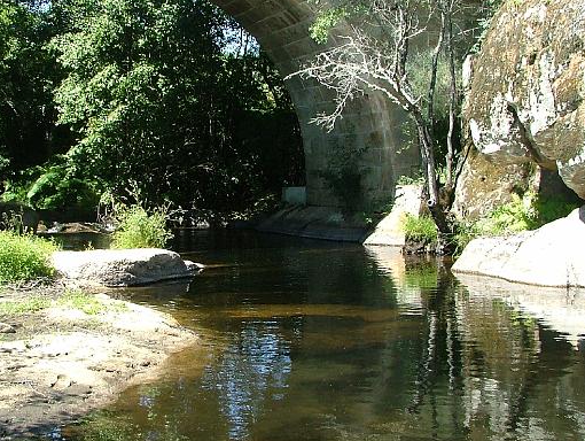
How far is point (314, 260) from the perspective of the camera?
13.3 m

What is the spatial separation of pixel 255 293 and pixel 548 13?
450 cm

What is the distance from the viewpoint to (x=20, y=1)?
80.3 ft

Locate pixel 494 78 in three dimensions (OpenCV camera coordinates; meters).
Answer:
(2.39, -1.68, 11.14)

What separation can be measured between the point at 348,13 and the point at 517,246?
4516 mm

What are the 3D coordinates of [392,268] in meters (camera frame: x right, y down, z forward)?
(1.27, 0.60, 11.98)

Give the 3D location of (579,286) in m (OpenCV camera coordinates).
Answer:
(2.87, 0.66, 9.56)

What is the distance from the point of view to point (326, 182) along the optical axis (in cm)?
1797

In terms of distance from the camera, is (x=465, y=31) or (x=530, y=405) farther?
(x=465, y=31)

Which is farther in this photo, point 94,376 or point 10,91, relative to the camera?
point 10,91

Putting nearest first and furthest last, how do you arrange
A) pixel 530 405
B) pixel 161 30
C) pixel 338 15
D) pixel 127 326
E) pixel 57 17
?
pixel 530 405 < pixel 127 326 < pixel 338 15 < pixel 161 30 < pixel 57 17

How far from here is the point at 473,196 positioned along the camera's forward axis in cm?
1276

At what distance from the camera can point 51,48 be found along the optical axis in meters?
21.7

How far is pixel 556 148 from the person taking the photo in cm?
993

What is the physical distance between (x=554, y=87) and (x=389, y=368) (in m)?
4.99

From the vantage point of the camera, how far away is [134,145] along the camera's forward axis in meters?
20.9

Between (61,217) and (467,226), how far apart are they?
1167cm

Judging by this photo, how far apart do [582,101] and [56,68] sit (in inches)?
660

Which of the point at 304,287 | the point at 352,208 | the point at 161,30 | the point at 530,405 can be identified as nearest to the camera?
the point at 530,405

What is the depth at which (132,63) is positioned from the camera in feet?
65.9

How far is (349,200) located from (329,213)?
98 cm

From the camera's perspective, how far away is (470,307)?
8.61m

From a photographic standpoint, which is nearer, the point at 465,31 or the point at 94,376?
the point at 94,376
